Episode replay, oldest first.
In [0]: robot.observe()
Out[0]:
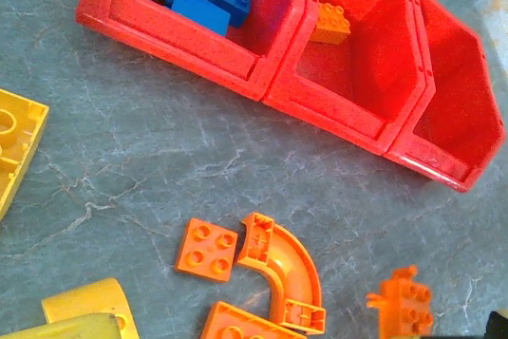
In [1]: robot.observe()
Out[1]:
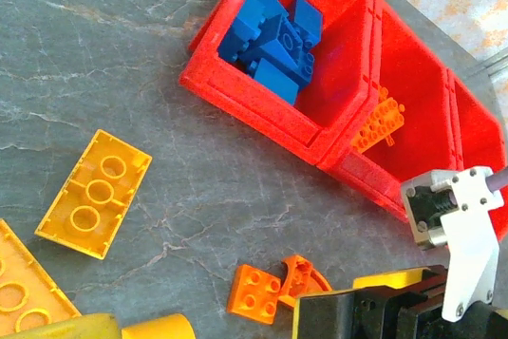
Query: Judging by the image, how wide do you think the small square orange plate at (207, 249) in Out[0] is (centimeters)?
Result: ~3.3cm.
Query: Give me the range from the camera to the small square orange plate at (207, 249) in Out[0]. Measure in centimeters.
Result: ~22.2cm.
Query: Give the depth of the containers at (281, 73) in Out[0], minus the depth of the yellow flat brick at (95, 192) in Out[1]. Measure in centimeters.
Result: 6.3cm.
